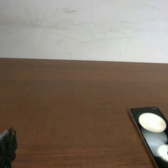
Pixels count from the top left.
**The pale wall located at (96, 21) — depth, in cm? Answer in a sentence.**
The estimated depth of the pale wall located at (96, 21) from the camera is 54.7 cm.

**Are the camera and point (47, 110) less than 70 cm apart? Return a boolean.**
True

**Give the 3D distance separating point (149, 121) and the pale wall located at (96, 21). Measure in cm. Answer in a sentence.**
From point (149, 121) to the pale wall located at (96, 21) it is 36.6 cm.

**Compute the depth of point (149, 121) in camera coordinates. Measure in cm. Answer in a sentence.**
From where the picture was taken, point (149, 121) is about 33.9 cm away.

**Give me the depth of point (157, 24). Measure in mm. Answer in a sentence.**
The depth of point (157, 24) is 547 mm.

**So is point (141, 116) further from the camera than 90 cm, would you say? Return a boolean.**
False

